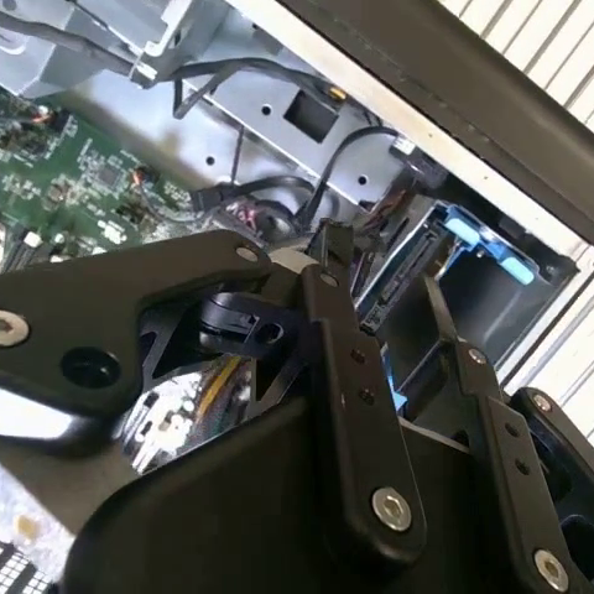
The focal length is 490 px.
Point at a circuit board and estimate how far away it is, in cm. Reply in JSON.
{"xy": [58, 182], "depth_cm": 32.9}
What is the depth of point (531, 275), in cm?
21.5
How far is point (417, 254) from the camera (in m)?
0.22
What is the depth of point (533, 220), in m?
0.20
